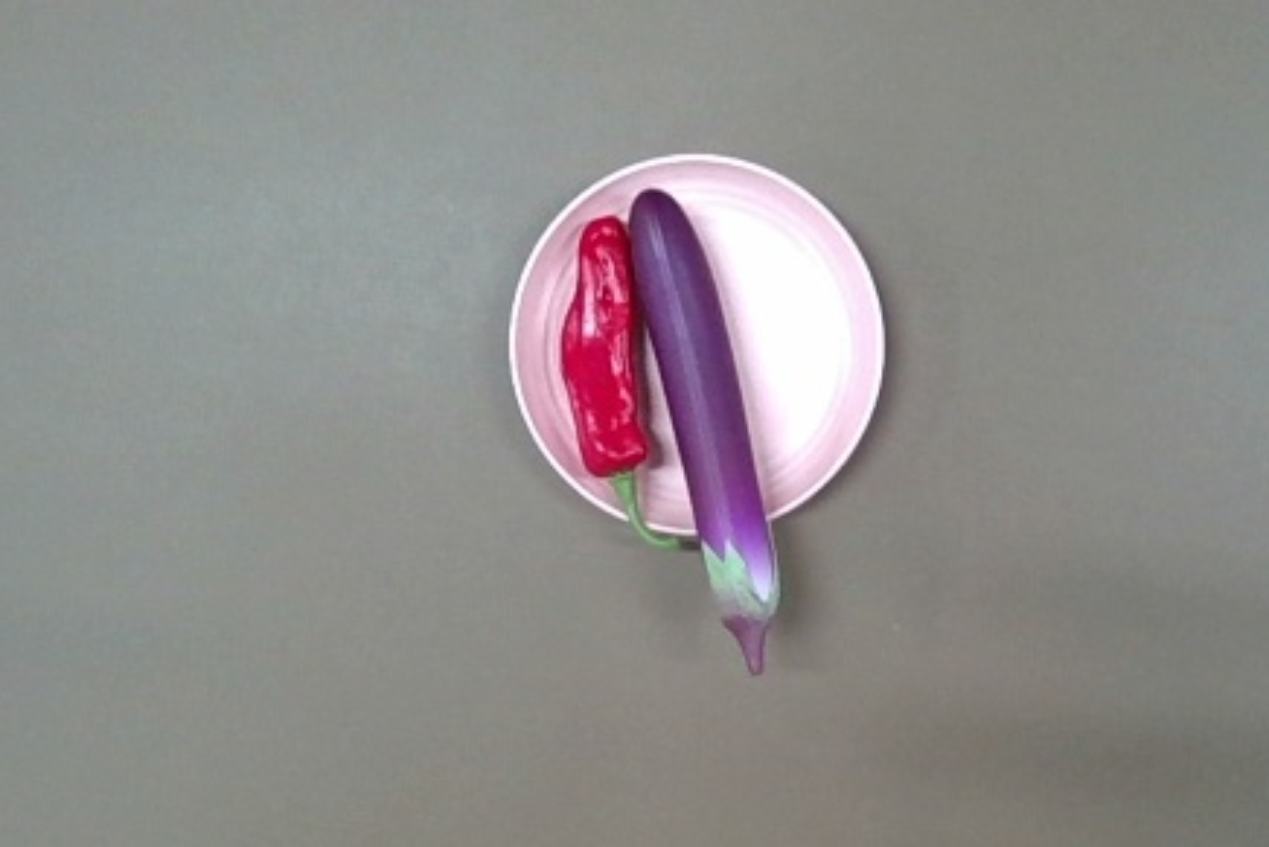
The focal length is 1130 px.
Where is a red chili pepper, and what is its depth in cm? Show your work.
Location: (601, 359)
Opposite edges: (583, 232), (629, 519)
Size in the image = √((629 − 583)² + (519 − 232)²) = 291 px
Actual size ≈ 15.1 cm
Distance = focal length × actual size ÷ size in the image = 1130 × 15.1 ÷ 291 = 58.6 cm
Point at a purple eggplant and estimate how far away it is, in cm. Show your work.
Location: (685, 315)
Opposite edges: (653, 191), (765, 646)
Size in the image = √((765 − 653)² + (646 − 191)²) = 469 px
Actual size ≈ 23.8 cm
Distance = focal length × actual size ÷ size in the image = 1130 × 23.8 ÷ 469 = 57.3 cm
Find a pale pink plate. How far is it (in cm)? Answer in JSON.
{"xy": [796, 283], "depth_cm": 60.7}
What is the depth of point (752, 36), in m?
0.597
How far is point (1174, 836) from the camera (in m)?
0.651
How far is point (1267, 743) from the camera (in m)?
0.641
